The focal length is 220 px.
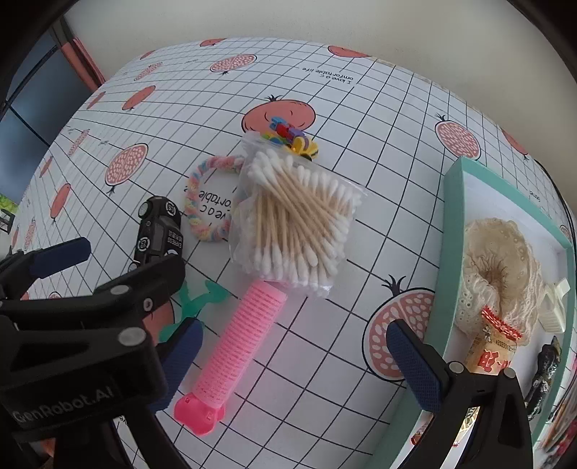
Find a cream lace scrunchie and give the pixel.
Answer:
(501, 266)

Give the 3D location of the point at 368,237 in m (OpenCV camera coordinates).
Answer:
(0.061, -0.010, 0.157)

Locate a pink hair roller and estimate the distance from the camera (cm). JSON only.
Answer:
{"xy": [238, 346], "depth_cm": 11.9}

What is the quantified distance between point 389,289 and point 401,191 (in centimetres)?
8.4

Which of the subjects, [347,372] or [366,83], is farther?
[366,83]

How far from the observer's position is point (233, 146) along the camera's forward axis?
0.186 meters

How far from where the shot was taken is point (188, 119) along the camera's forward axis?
8.34 inches

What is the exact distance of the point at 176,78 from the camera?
0.263 metres

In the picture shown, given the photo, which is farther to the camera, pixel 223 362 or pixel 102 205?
pixel 102 205

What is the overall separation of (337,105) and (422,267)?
0.183m

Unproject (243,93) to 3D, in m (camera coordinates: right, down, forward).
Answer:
(-0.053, -0.192, 0.216)

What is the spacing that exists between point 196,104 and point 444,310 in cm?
33.4

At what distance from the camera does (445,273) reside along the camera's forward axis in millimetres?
129

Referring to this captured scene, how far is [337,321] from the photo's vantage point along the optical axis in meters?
0.143

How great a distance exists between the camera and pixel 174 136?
20.5 cm

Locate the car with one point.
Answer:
(159, 231)

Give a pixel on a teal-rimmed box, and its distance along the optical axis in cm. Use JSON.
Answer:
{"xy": [450, 235], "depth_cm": 13.4}

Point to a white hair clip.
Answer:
[555,303]

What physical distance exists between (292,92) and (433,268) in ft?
0.763

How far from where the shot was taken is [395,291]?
0.142 metres

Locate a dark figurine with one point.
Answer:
(544, 371)

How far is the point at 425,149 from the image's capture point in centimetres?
17.2
